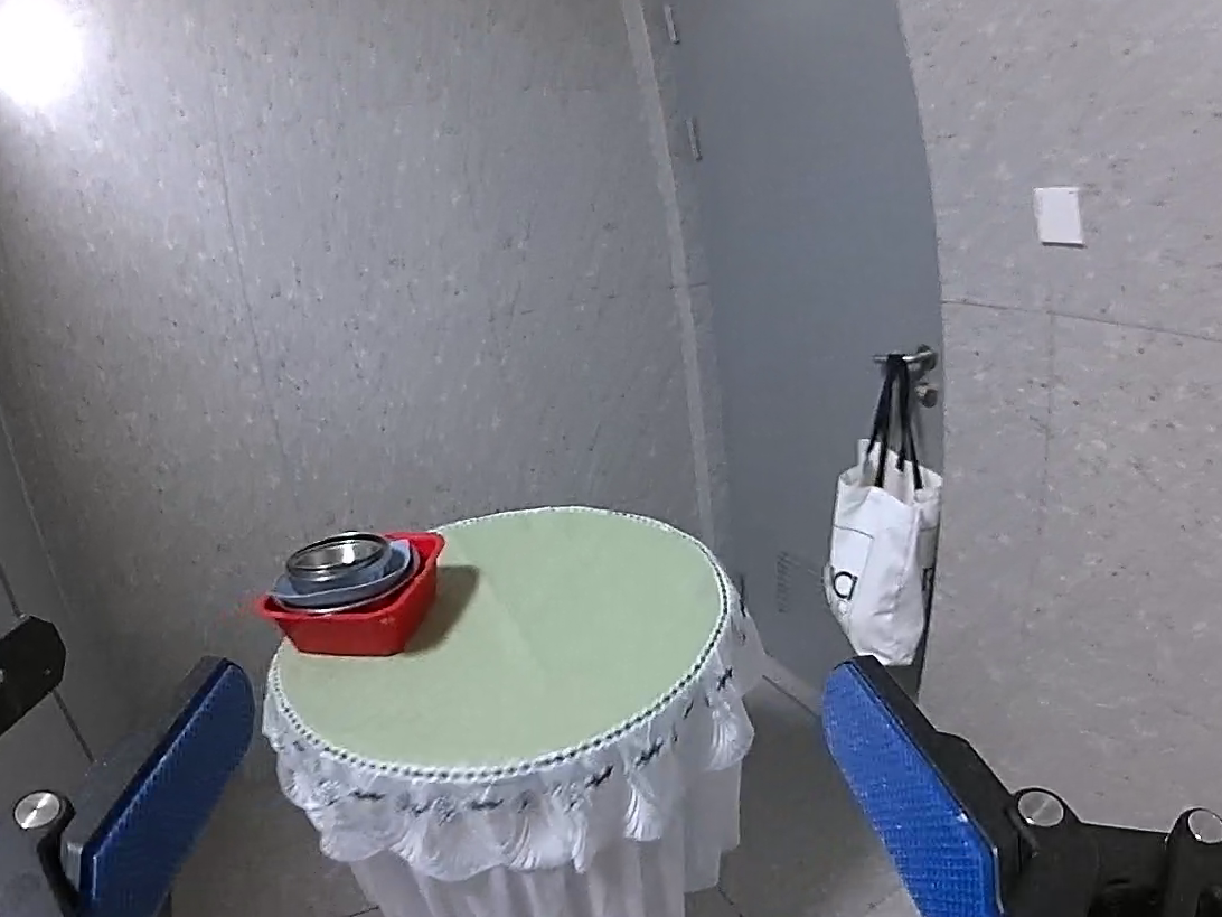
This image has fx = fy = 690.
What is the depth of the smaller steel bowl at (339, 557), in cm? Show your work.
Real span ≈ 13.6 cm
Edges: (287, 572), (389, 545)
Span in pixels = sqrt((389 - 287)^2 + (572 - 545)^2) = 106 px
Distance = focal length * real span / span in pixels = 690 * 13.6 / 106 = 88.5 cm
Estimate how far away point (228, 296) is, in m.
1.498
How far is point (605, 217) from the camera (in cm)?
179.8
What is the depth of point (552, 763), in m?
0.590
